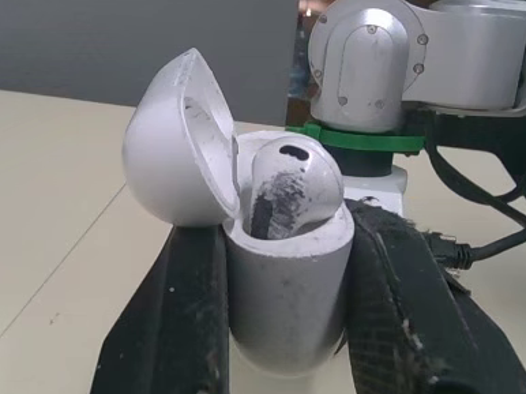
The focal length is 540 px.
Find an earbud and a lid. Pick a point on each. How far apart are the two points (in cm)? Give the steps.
Earbud: at (296, 175), depth: about 8.2 cm
Lid: at (180, 141), depth: about 7.3 cm
Offset across the image: about 1.7 cm
Depth offset = 8.2 - 7.3 = 0.9 cm
Straight-line distance = sqrt(offset across the image^2 + depth offset^2) = sqrt(1.7^2 + 0.9^2) = 1.9 cm
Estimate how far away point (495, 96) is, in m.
0.26
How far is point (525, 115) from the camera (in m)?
0.26
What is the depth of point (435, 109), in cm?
26.7
